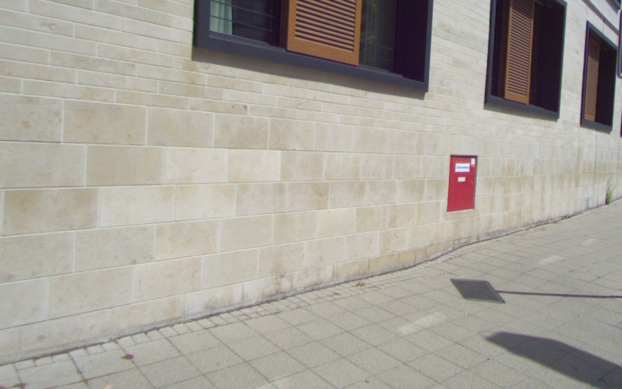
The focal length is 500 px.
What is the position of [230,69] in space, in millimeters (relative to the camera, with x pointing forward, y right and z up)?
(3932, -636, 954)

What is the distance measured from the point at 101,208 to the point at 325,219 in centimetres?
209

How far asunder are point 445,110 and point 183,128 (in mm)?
3519

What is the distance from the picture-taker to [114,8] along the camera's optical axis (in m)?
3.30

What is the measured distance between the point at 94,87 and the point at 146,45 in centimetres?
46

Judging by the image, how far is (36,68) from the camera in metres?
3.07

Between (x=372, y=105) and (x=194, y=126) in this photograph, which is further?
(x=372, y=105)

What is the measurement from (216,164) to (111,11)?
4.23ft

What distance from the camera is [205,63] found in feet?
12.4

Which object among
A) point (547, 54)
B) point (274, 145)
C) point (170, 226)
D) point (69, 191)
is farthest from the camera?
point (547, 54)

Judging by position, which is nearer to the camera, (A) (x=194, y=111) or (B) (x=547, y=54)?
(A) (x=194, y=111)

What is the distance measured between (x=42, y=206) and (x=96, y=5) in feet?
4.17

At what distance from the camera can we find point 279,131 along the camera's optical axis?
434 centimetres

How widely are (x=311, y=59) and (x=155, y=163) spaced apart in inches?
65.7

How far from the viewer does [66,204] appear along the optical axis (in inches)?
129

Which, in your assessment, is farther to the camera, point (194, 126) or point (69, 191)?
point (194, 126)

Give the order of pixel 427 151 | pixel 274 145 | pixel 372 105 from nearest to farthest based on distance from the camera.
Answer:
1. pixel 274 145
2. pixel 372 105
3. pixel 427 151

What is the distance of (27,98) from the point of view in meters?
3.05

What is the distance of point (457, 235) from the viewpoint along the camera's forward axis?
6.51m

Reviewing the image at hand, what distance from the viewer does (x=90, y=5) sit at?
3197mm

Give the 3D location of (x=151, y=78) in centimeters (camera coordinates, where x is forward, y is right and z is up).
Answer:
(355, -112, 79)

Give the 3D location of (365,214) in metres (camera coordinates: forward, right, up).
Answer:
(5.22, 0.58, -0.19)

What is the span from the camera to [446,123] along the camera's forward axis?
6.10 m
